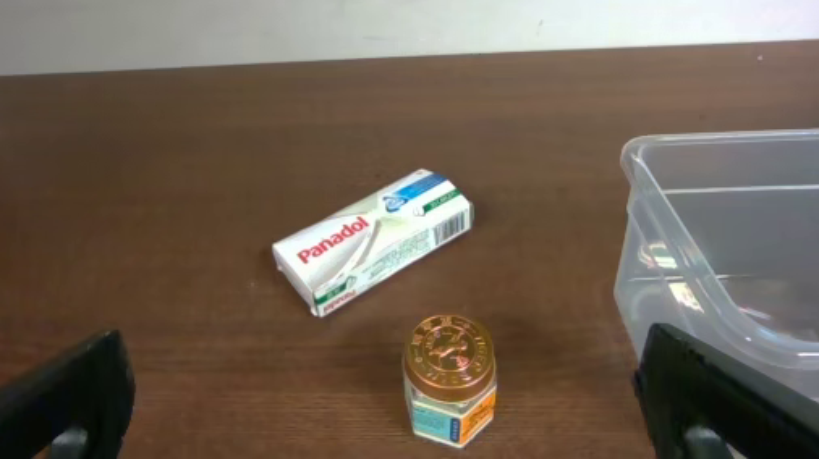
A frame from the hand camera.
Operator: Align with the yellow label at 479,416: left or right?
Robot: right
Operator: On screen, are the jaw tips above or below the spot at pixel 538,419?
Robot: above
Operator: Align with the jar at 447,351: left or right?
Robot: right
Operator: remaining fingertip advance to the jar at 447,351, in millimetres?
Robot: 97
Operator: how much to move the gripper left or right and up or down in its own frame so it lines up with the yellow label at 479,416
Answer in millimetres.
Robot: 40 to the right and 129 down
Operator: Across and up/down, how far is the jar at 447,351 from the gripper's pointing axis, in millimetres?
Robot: 25 to the right and 97 down
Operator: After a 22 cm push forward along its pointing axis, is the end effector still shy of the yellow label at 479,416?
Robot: no
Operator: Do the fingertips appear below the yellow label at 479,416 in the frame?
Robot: no
